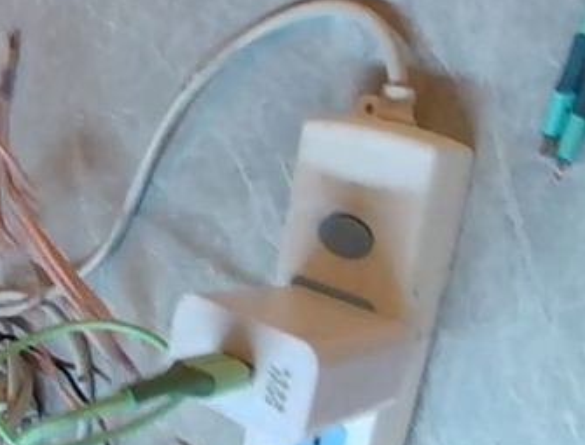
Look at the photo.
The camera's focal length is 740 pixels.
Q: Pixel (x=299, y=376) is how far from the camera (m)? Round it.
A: Roughly 0.18 m
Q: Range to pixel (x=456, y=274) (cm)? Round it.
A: Roughly 24 cm
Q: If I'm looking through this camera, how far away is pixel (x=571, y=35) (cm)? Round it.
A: Roughly 21 cm
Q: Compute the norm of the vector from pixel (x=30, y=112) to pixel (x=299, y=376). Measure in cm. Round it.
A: Roughly 28 cm
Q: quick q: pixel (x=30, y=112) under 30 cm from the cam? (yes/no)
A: No
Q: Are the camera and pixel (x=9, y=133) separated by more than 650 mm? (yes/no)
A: No
